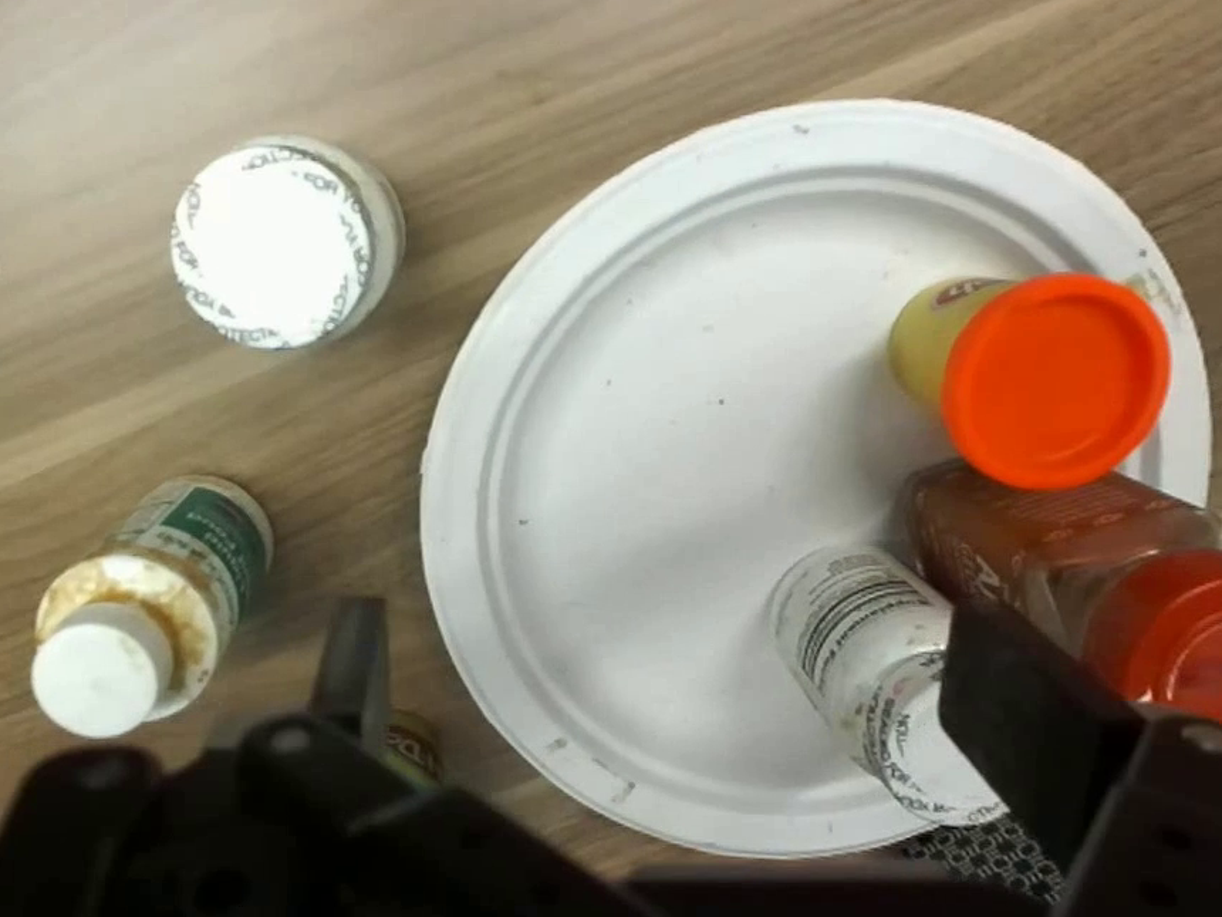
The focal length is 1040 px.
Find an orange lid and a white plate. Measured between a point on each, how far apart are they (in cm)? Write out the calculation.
Orange lid: at (1059, 354), depth ≈ 24.1 cm
White plate: at (679, 432), depth ≈ 29.9 cm
Gap in the image plane ≈ 7.8 cm
Depth gap = 29.9 - 24.1 = 5.8 cm
Distance = sqrt(gap in the image plane^2 + depth gap^2) = sqrt(7.8^2 + 5.8^2) = 9.7 cm
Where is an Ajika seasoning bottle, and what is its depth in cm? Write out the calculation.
Location: (144, 607)
Edge pixels: (98, 549), (211, 674)
Apparent size = sqrt((211 - 98)^2 + (674 - 549)^2) = 169 px
Actual size ≈ 3.8 cm
Depth = focal length * actual size / apparent size = 1040 * 3.8 / 169 = 23.4 cm
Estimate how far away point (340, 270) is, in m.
0.206
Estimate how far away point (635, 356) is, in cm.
29.2
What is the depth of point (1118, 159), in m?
0.282
